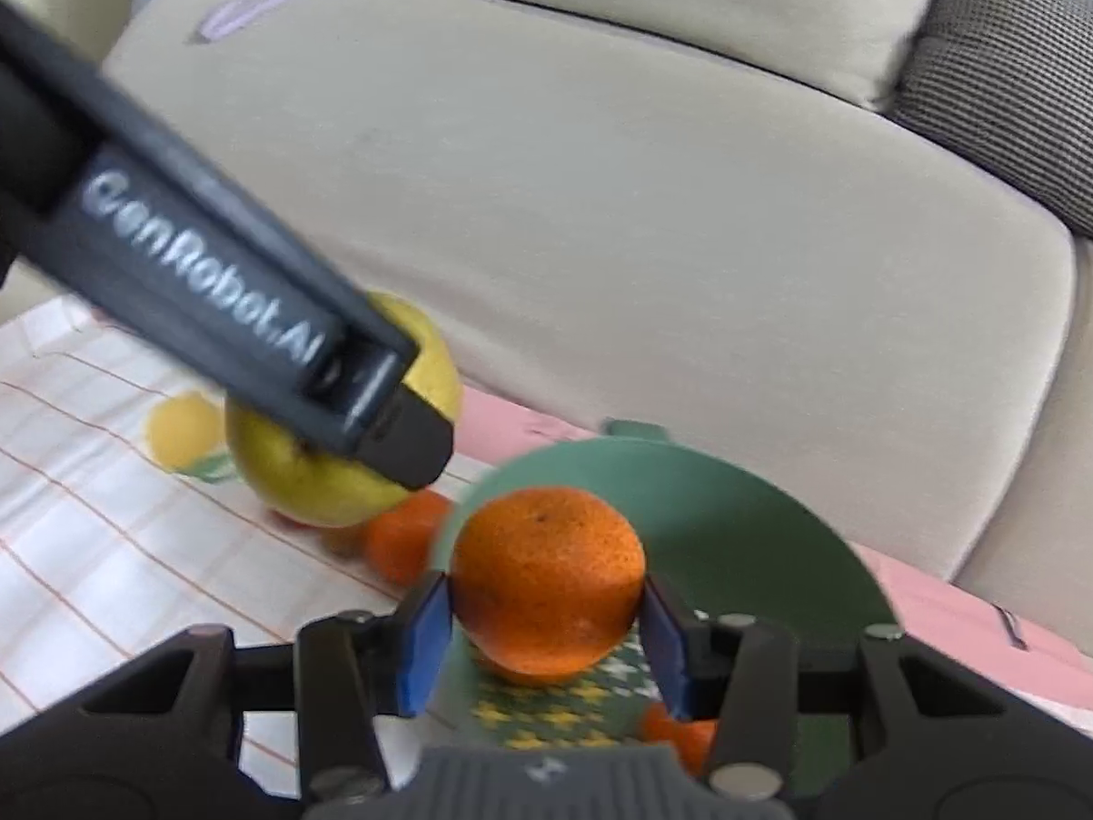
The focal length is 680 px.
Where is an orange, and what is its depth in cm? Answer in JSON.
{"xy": [548, 580], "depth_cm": 12.6}
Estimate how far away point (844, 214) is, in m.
0.43
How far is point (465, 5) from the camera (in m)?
0.48
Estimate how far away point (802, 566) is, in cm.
30.0
